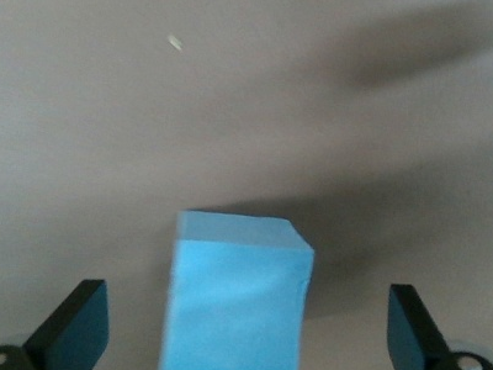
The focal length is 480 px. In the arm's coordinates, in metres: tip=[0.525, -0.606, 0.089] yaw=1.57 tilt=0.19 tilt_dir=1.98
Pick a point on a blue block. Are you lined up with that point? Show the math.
Blue block: at (236, 296)
Where the gripper would land: (242, 290)
Error right in the picture ≈ -0.003 m
Error up in the picture ≈ -0.002 m
Picture right, in the arm's axes = (cos(yaw), sin(yaw)) = (cos(1.57), sin(1.57)) = (0.001, 1.000)
Picture up, in the arm's axes = (-sin(yaw), cos(yaw)) = (-1.000, 0.001)
Move = error right × picture right + error up × picture up = -0.003 × (0.001, 1.000) + (-0.002) × (-1.000, 0.001) = (0.002, -0.003) m
Goal = tip + move = (0.525, -0.606) + (0.002, -0.003) = (0.527, -0.609) m
Length of the move = √(0.002² + (-0.003)²) = 0.004 m
Lined up (within 0.02 m)? 0.004 < 0.02, so yes
